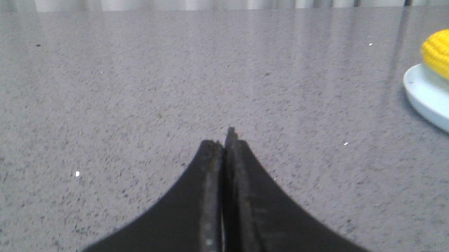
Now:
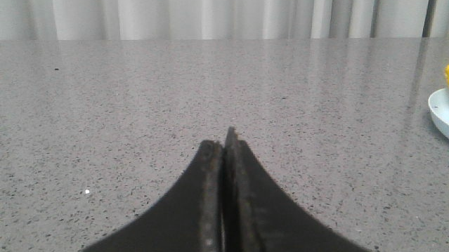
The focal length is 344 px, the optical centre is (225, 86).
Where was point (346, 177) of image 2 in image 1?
[323, 154]
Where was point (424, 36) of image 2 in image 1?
[406, 5]
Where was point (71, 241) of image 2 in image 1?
[64, 222]
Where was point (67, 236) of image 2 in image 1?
[61, 218]
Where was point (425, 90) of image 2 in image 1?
[403, 64]
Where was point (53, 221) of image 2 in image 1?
[46, 203]
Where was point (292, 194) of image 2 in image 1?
[273, 171]
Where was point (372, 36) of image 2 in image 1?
[356, 4]
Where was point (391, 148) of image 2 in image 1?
[366, 124]
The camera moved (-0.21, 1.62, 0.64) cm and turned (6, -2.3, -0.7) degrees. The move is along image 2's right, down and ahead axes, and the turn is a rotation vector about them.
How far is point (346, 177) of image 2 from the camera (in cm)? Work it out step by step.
Match in image 1: (323, 154)
Lens distortion: small
With the camera's turn undone = (323, 154) rotated by (-6, 2.3, 0.7) degrees = (340, 195)
Shift in y = 195 - 177 = 18 px
Pixels from centre = 195 - 86 = 109 px
Depth = (focal length × move down - pixels from centre × move ahead) / shift = (344 × 1.62 - 109 × 0.64) / 18 = (557.28 - 69.76) / 18 = 487.52 / 18 = 27.1 cm
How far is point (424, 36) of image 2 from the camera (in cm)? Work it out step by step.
Match in image 1: (406, 5)
Lens distortion: small
With the camera's turn undone = (406, 5) rotated by (-6, 2.3, 0.7) degrees = (421, 43)
Shift in y = 43 - 36 = 7 px, too small to triangulate
Depth by eye ≈ 76.6 cm
